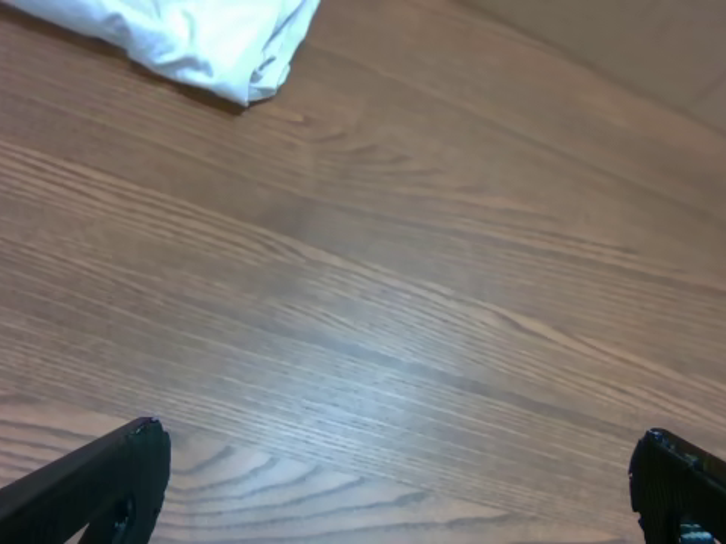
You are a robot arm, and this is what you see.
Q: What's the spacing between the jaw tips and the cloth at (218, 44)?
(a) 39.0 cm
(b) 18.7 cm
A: (a) 39.0 cm
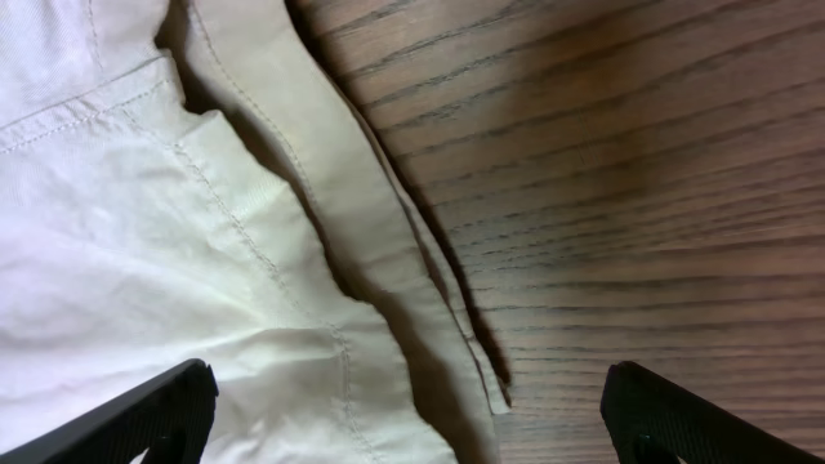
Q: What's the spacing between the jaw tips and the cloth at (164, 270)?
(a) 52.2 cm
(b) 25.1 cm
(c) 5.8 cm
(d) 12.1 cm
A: (d) 12.1 cm
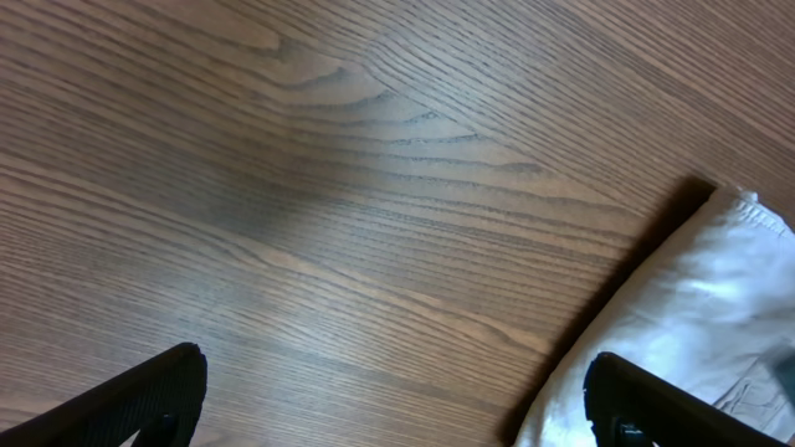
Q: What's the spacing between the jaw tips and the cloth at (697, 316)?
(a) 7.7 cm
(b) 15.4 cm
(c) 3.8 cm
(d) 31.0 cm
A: (d) 31.0 cm
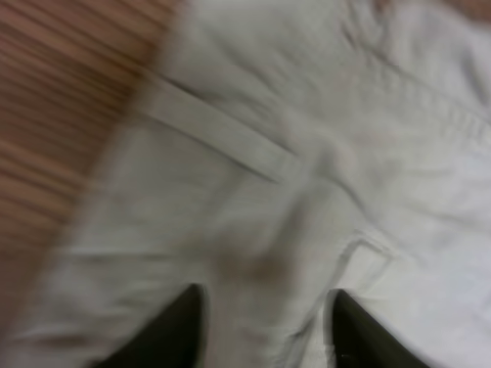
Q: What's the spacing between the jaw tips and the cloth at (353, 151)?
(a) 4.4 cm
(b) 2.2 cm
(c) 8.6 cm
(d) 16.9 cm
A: (c) 8.6 cm
